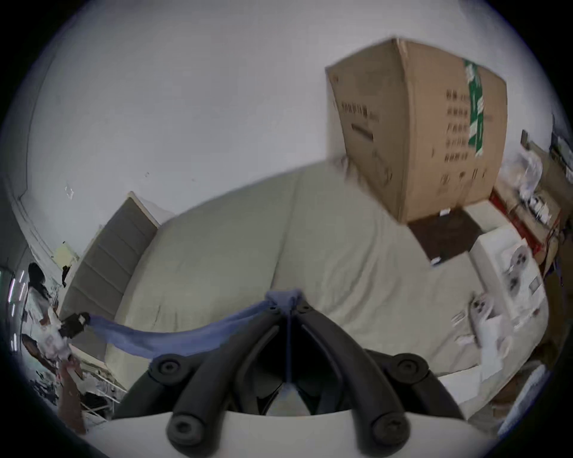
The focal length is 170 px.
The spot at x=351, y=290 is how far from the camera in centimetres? 37.2 cm
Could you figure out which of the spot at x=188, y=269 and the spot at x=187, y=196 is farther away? The spot at x=187, y=196
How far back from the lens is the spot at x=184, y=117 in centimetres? 68.2 cm
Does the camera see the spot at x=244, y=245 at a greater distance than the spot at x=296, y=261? Yes
